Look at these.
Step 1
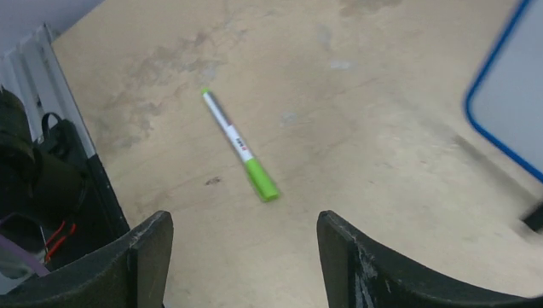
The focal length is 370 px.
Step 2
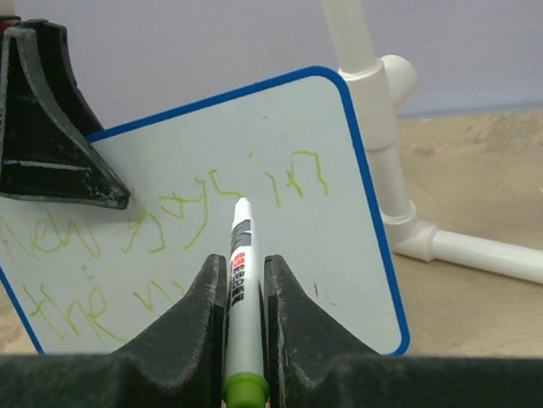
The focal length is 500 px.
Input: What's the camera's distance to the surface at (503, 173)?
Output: Around 20.0 inches.
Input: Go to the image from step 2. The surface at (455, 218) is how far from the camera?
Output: Around 18.9 inches.
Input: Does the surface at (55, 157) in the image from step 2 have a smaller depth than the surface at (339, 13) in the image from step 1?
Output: Yes.
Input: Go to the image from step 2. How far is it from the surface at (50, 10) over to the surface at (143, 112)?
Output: Around 8.0 inches.
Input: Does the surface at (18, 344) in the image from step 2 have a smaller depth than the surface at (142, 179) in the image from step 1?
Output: No.
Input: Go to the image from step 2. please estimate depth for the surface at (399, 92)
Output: Around 14.8 inches.
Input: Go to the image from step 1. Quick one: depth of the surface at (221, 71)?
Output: Around 15.2 inches.
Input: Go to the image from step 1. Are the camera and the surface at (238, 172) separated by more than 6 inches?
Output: Yes.
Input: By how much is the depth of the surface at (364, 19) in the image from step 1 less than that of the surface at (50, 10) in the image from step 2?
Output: 14.8 inches.
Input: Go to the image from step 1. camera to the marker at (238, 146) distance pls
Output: Around 13.1 inches.
